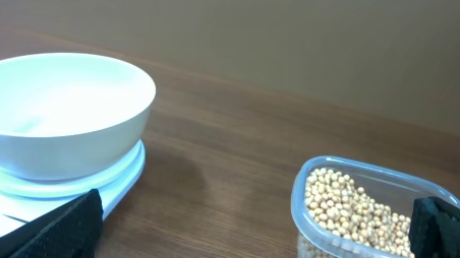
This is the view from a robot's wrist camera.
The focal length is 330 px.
* **the empty white bowl seen at <52, 113> from gripper fingertips:** 35.6 centimetres.
